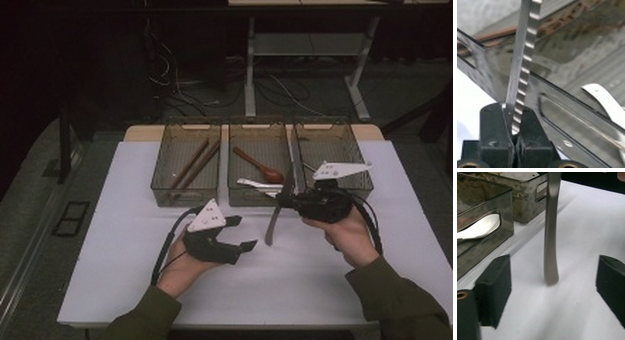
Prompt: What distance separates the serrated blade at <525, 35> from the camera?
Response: Around 78 mm

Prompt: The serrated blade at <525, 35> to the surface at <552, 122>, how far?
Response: Around 166 mm

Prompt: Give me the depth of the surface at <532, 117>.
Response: Around 97 mm

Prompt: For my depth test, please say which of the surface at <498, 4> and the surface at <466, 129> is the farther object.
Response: The surface at <498, 4>

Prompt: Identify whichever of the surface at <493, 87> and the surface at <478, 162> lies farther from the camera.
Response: The surface at <493, 87>

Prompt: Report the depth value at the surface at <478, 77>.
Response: Around 303 mm

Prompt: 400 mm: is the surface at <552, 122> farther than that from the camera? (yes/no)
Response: No

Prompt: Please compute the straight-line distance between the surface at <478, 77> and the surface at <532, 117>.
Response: Around 218 mm

